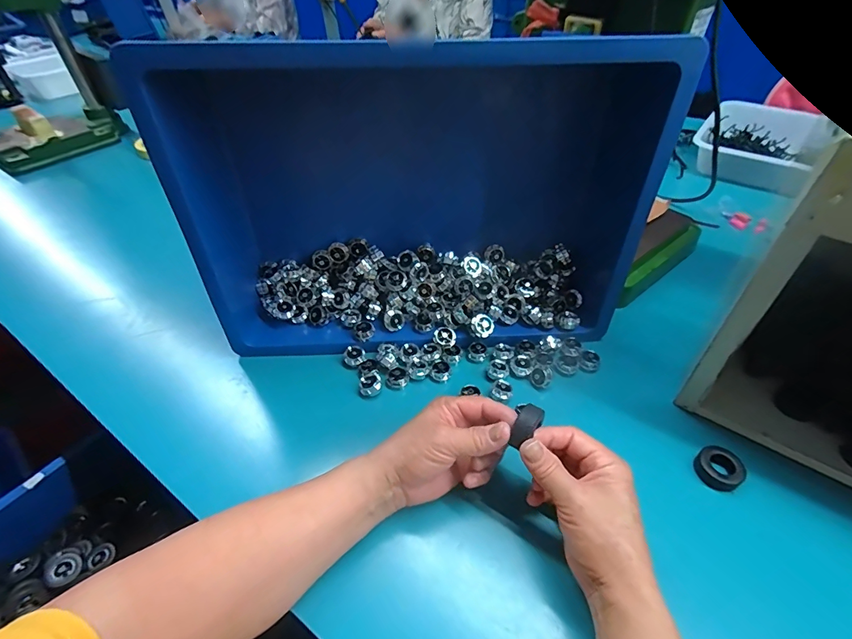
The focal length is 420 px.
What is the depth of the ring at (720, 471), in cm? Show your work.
Edge pixels: (694, 469), (746, 469)
Real span ≈ 4.8 cm
Span in pixels = 746 - 694 = 52 px
Distance = focal length × real span / span in pixels = 420 × 4.8 / 52 = 38.8 cm
